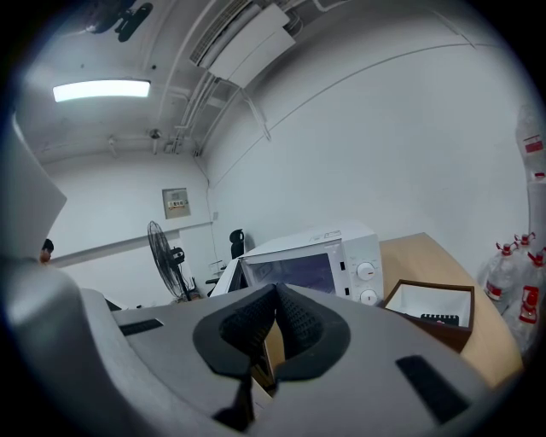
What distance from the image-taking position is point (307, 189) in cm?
129.4

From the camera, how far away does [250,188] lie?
6.181 ft

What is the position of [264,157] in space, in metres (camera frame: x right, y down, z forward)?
(-0.121, -0.810, 1.598)

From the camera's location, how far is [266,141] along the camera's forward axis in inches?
60.53

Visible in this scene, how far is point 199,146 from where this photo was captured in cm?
258.2

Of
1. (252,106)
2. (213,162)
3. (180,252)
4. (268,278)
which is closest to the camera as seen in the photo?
(268,278)

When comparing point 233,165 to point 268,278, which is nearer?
point 268,278

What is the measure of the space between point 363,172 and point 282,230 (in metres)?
1.070

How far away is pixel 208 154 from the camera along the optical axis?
2662mm

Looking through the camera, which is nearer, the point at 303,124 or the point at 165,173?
the point at 303,124

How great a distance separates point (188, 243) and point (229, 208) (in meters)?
1.172

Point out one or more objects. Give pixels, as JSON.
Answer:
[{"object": "oven", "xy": [316, 257]}]

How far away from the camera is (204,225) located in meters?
2.673

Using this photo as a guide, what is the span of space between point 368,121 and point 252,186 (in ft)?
5.166

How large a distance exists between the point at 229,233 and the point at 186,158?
210.7cm

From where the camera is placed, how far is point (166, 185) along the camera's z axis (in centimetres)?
222.3

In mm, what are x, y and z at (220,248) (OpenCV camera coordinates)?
(-1253, 690, 2860)

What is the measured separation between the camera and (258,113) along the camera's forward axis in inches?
59.63
